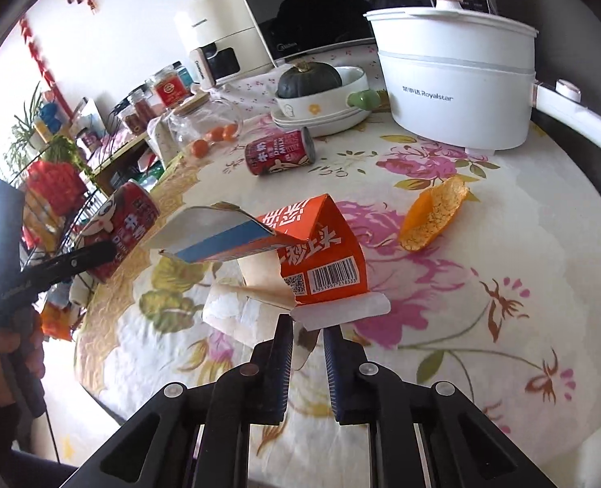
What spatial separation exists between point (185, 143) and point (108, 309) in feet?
1.174

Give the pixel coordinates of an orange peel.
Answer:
(431, 216)

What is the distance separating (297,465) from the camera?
0.111 meters

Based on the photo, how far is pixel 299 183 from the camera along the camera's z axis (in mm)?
301

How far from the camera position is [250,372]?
2.93 inches

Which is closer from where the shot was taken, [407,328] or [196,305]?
[407,328]

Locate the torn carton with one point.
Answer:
(303,249)

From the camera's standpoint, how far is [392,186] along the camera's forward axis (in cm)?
24.5

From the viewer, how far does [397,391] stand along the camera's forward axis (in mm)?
63

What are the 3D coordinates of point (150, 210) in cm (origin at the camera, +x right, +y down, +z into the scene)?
(-12.9, -3.1, 18.7)

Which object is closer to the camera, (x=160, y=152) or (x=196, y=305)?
(x=196, y=305)

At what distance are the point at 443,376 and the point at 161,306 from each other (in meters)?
0.276

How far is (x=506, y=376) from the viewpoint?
10.0 cm

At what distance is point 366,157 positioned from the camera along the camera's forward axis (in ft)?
0.962

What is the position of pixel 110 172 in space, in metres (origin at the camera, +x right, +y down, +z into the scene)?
(-0.875, -0.342, 0.876)

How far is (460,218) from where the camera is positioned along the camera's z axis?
191 mm

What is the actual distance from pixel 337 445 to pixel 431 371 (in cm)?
7.5

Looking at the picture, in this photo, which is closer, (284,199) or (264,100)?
(284,199)

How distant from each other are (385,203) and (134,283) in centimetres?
33.4
